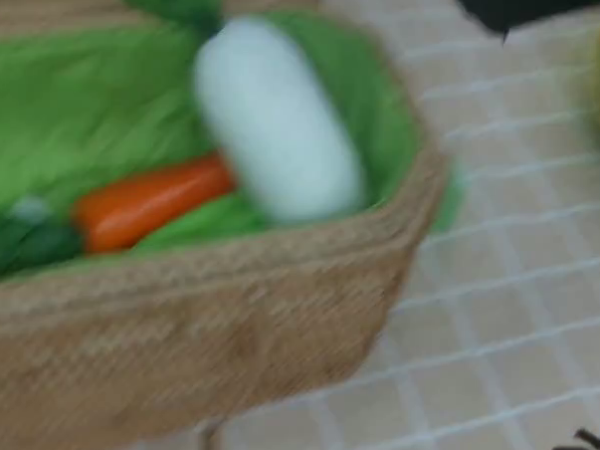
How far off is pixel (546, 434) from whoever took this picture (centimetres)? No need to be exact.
46
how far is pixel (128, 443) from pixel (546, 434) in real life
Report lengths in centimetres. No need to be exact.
21
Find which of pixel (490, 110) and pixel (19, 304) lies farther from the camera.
pixel (490, 110)
